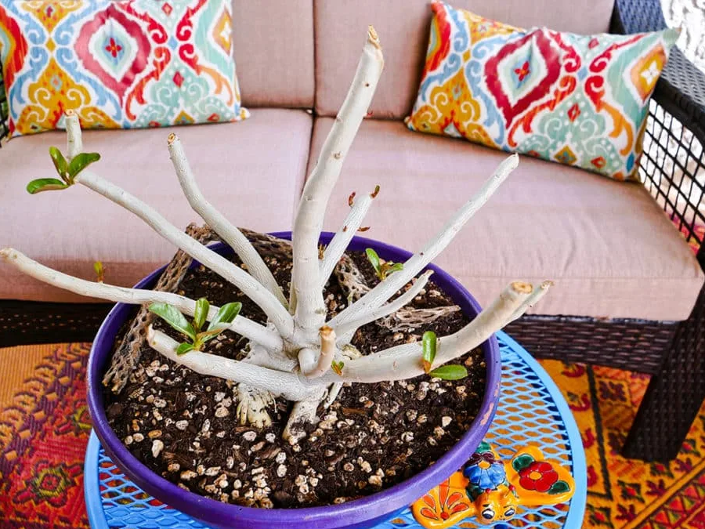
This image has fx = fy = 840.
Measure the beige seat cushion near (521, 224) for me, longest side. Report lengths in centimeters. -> 61.2 cm
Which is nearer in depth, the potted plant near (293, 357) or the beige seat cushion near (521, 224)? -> the potted plant
